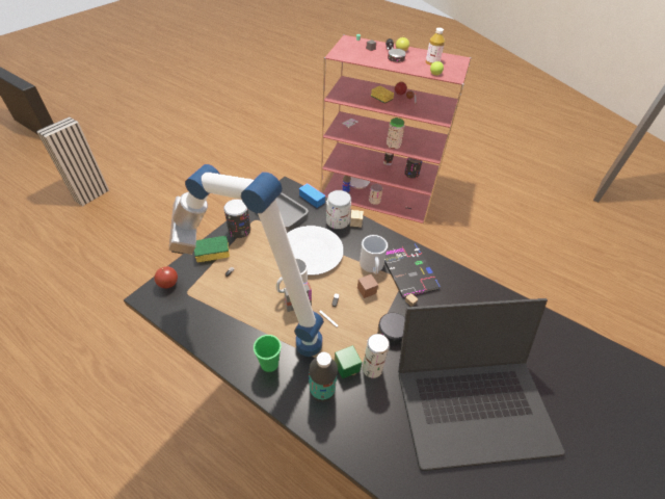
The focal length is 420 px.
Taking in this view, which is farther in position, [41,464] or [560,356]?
[41,464]

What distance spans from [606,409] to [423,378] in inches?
17.93

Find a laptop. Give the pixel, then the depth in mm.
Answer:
(474, 385), 1056 mm

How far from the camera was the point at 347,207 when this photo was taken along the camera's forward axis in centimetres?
136.3

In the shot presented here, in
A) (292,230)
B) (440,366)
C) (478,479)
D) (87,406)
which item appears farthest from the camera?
(87,406)

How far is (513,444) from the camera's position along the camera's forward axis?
0.964 metres

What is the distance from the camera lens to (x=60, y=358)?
1.867m

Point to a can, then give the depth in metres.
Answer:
(375, 356), 0.983 metres

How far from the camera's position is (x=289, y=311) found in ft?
3.911

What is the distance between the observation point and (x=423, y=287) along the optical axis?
4.117 ft

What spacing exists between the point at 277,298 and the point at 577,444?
83.1 centimetres

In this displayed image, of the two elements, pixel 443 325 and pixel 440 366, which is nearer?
pixel 443 325

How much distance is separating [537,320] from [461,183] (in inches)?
75.87

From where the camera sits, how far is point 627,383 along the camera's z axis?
1.091m

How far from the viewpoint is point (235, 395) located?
1786 mm

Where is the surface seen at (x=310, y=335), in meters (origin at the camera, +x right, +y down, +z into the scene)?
(-0.054, 0.209, 1.022)

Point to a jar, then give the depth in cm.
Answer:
(338,209), 135.5 cm

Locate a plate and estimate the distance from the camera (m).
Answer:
(316,247), 1.357 m

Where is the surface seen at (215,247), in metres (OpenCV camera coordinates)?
(-0.362, -0.005, 1.299)

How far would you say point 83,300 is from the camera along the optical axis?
2.072 meters

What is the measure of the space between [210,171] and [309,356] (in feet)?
1.729
